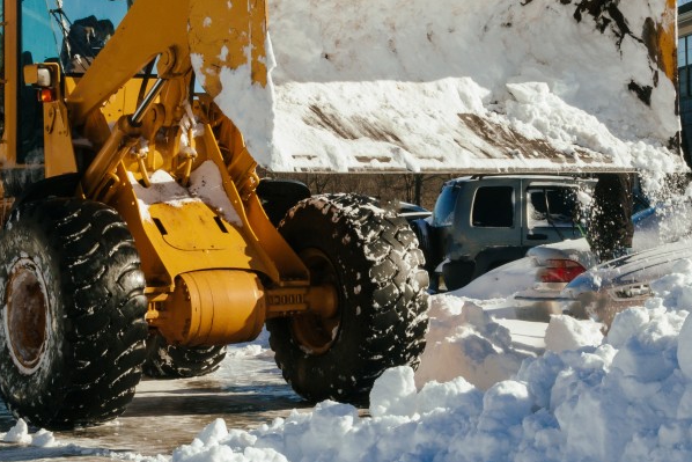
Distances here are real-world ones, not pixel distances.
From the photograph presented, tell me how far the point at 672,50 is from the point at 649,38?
16 cm

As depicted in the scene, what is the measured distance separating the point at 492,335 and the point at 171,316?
8.20 feet

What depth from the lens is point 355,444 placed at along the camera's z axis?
4507mm

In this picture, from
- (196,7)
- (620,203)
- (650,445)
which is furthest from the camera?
(620,203)

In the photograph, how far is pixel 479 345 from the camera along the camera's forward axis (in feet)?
24.3

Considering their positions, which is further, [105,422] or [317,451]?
[105,422]

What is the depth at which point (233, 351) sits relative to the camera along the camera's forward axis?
1071 centimetres

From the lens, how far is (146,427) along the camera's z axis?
699 cm

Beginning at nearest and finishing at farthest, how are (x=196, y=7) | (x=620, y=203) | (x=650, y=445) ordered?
(x=650, y=445)
(x=196, y=7)
(x=620, y=203)

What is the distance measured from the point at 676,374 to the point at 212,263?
3.22 metres

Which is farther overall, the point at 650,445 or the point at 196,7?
the point at 196,7

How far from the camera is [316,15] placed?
640 centimetres

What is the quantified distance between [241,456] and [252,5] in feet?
8.02

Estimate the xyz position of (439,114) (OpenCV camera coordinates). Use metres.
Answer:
(0.53, -0.67, 6.71)

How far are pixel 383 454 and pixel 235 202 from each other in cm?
304

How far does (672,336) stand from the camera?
476 centimetres

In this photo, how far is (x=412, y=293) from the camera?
23.1 feet

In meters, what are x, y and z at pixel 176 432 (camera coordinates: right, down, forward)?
(-0.97, 1.15, 6.84)

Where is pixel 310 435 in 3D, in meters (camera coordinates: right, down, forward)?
(-0.14, 0.82, 4.76)

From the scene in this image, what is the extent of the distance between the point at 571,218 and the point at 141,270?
27.0 feet

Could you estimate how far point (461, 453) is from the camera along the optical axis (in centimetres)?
413

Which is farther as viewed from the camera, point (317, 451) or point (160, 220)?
point (160, 220)

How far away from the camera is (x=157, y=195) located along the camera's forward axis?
7.01 meters
